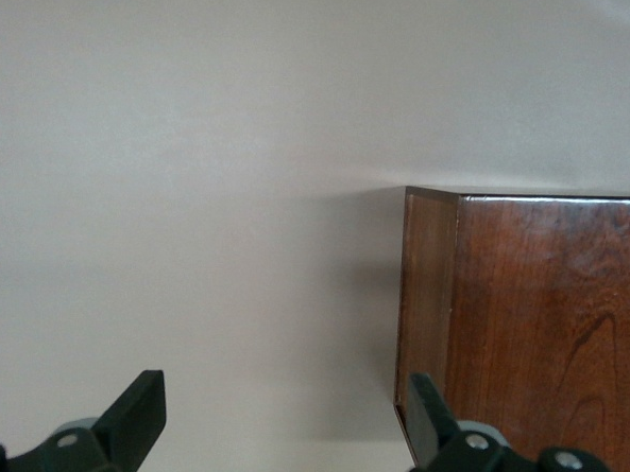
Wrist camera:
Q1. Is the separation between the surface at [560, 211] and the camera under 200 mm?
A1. Nope.

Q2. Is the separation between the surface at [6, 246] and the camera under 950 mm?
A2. Yep.

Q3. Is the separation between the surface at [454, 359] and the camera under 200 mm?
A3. Nope.

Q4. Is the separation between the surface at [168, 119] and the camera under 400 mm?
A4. Nope.

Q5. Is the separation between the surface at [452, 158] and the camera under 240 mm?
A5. Nope.

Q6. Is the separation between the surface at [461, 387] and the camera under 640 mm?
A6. Yep.

